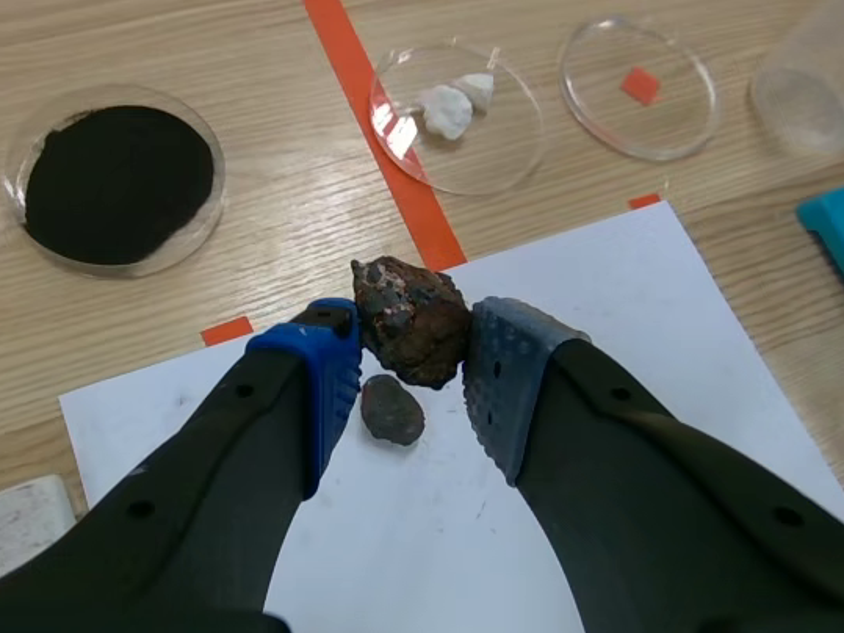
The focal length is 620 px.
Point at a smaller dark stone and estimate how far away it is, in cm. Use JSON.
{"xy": [390, 411], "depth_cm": 23.3}
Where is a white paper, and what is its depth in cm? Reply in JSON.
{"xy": [622, 282], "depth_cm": 29.1}
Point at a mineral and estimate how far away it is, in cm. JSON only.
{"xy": [411, 321], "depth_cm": 14.3}
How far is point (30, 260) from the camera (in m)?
0.246
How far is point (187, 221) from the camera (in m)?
0.261
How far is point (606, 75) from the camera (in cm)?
33.6
